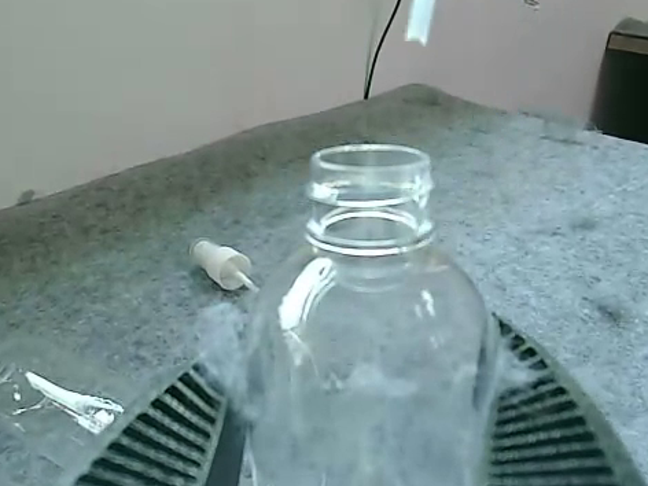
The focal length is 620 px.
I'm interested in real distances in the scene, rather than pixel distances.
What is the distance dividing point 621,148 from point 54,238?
59.3 centimetres

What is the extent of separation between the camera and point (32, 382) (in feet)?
1.062

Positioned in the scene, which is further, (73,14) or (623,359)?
(73,14)

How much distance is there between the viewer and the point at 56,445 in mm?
285

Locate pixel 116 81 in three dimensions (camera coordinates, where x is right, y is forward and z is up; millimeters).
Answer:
(-182, 537, 142)

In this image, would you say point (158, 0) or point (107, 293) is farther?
point (158, 0)

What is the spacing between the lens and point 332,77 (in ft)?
2.380

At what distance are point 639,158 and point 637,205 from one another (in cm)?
14.0

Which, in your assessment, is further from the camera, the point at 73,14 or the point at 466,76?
the point at 466,76

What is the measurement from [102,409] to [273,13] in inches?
17.82

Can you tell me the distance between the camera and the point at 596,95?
48.20 inches

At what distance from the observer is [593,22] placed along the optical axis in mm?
1115

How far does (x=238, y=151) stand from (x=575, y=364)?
0.413 meters

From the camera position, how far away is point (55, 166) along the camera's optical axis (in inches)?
20.79

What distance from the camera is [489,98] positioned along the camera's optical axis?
3.163ft

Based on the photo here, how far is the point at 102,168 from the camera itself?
55.8 cm

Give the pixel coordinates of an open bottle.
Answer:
(369, 315)

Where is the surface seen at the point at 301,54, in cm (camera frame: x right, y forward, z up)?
(-2.5, 67.6, 20.6)
